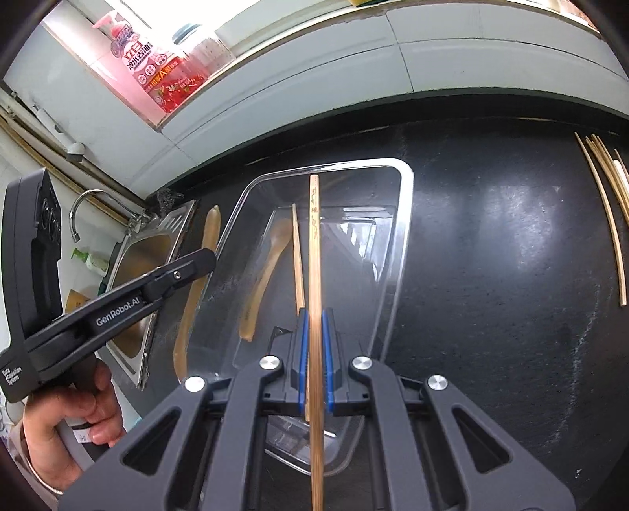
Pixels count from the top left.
Work out how far the point at x=142, y=388 is from the point at x=300, y=378.
[A] 71.6 in [B] 35.9 in [C] 18.0 in [D] 9.0 in
C
The point at x=334, y=260 nearer to the lens than the point at x=219, y=191?
[A] No [B] Yes
B
The point at x=300, y=378 is how far from the camera?
[A] 12.2 in [B] 1.5 in [C] 6.1 in [D] 3.0 in
D
Depth to the point at x=449, y=109, please.
[A] 9.9 in [B] 20.6 in [C] 43.0 in
A
the depth at the point at x=137, y=399?
[A] 6.4 in [B] 12.6 in
B
Checking: how far is the point at x=142, y=388 from my camera right now?
[A] 12.7 in [B] 21.9 in
A
Checking: how far is the point at x=219, y=191 from the point at x=334, y=260?
[A] 5.7 in [B] 12.1 in [C] 25.5 in
B
